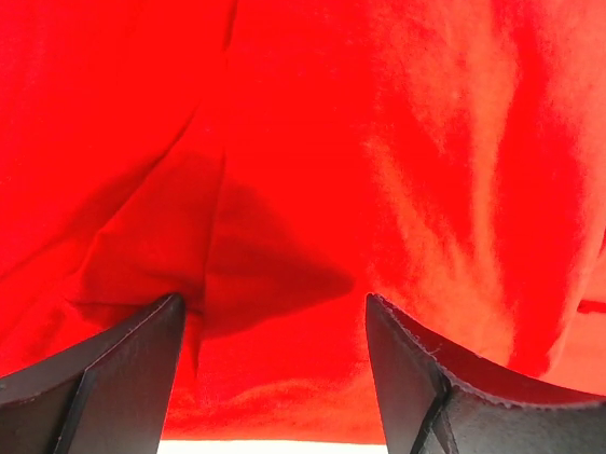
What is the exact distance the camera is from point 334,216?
5.37 inches

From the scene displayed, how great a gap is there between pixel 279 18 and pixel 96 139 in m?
0.060

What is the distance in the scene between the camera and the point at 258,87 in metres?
0.118

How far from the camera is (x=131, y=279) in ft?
0.427

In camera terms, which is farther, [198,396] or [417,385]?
[198,396]

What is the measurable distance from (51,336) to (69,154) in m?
0.059

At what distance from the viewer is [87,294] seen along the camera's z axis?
0.128 meters

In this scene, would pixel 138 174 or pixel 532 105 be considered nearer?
pixel 138 174

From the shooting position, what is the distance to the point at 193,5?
0.358ft

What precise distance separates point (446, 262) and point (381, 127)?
0.061m

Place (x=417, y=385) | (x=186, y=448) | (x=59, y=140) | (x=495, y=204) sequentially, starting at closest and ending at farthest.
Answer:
1. (x=417, y=385)
2. (x=59, y=140)
3. (x=495, y=204)
4. (x=186, y=448)

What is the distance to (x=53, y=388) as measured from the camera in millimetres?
68

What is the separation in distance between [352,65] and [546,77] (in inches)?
2.79

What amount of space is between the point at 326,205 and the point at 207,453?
13.2 cm

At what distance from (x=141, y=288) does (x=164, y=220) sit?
24 millimetres

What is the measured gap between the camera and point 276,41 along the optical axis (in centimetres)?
11.4

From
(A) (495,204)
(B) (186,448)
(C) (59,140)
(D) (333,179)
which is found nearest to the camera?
(C) (59,140)

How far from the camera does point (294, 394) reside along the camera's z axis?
15.7 centimetres

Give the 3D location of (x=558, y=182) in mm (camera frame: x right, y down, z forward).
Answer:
(96, -17, 159)

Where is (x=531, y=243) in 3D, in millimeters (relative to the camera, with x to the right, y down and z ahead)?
(92, 7, 170)

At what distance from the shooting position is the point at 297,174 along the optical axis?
0.423 ft

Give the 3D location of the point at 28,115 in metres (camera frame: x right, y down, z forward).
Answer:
(-0.072, -0.029, 0.108)

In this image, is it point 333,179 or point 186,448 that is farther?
point 186,448
